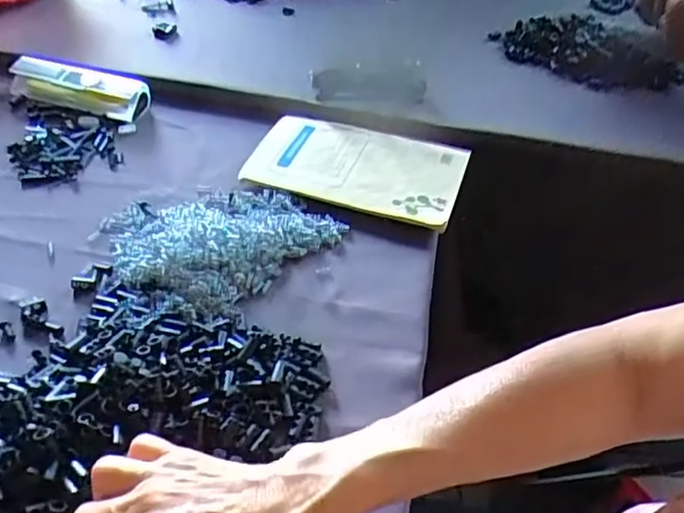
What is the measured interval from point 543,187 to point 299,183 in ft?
0.930

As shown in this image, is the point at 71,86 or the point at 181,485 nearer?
the point at 181,485

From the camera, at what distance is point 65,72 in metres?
0.694

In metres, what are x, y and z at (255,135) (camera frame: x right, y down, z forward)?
(-0.096, -0.134, 0.681)

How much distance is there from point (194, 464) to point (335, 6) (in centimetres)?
79.0

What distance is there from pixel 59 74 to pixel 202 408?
48.1 cm

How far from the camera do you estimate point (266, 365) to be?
0.440 meters

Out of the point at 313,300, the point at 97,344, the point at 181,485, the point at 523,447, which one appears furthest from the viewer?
the point at 313,300

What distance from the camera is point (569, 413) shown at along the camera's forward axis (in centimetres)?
34.5

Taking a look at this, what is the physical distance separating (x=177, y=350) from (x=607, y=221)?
53.5cm

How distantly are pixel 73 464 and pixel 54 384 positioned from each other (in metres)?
0.074

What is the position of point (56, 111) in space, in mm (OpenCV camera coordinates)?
(-323, -165, 693)

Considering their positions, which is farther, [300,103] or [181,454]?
[300,103]

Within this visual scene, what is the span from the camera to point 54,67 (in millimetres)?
697

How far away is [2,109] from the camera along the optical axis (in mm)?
686

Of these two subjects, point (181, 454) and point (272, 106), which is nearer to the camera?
point (181, 454)

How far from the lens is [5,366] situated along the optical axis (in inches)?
17.24

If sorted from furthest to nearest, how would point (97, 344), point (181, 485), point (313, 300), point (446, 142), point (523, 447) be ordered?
point (446, 142)
point (313, 300)
point (97, 344)
point (523, 447)
point (181, 485)

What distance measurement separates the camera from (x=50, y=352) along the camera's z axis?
446 millimetres

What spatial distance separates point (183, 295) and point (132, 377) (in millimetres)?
94

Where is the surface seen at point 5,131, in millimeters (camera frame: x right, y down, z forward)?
(-360, -133, 655)

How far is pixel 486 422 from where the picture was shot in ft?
1.103

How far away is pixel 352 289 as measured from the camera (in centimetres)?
51.7
